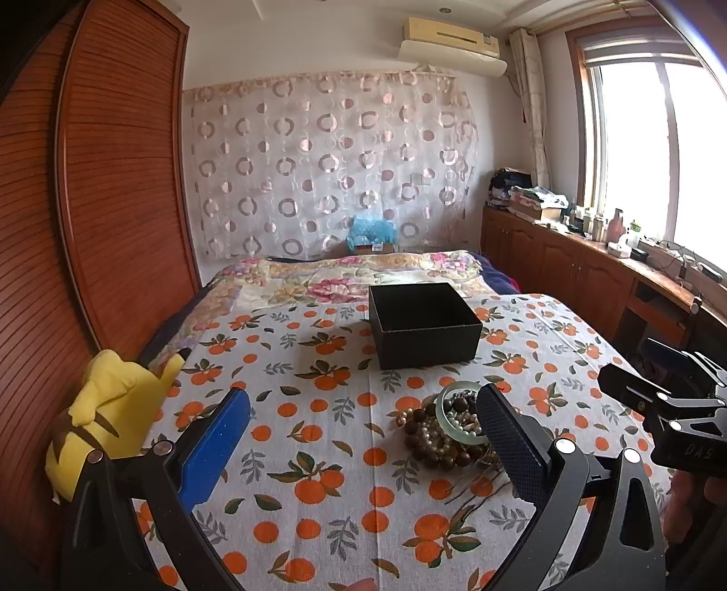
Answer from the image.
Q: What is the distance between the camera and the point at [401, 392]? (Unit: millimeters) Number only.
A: 303
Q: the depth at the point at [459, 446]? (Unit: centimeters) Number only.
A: 22.3
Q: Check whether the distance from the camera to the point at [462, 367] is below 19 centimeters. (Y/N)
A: N
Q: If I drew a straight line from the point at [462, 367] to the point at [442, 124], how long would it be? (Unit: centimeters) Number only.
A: 214.5
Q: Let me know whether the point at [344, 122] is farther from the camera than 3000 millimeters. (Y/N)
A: N
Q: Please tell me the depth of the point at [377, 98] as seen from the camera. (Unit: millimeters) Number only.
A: 1654
